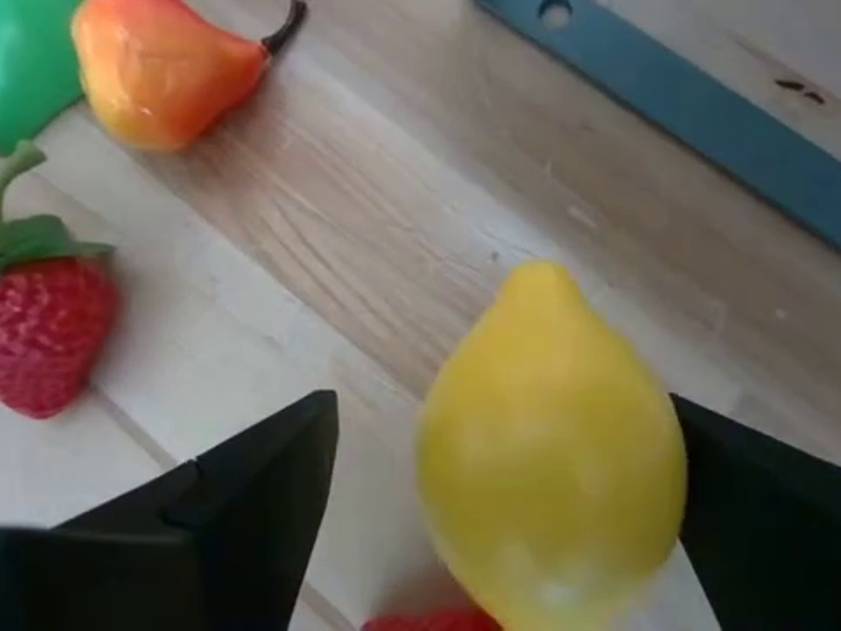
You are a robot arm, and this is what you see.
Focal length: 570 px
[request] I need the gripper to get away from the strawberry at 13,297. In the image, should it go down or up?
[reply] down
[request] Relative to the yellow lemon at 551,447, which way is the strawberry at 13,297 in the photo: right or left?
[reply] left
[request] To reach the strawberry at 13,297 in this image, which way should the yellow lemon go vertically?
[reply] up
